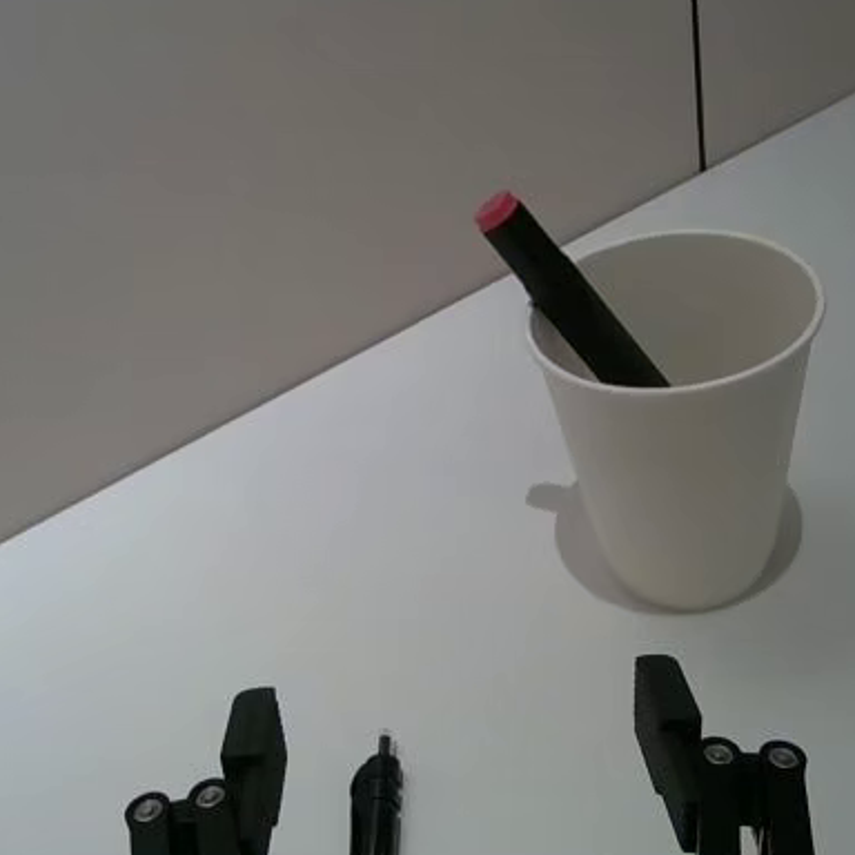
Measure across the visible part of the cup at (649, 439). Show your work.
Physical size ≈ 12.8 cm
Opposite edges: (620, 581), (693, 232)
Size in the image = √((693 − 620)² + (581 − 232)²) = 357 px
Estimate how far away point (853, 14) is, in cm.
58.8
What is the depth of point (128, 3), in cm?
37.3
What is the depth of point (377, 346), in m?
0.510
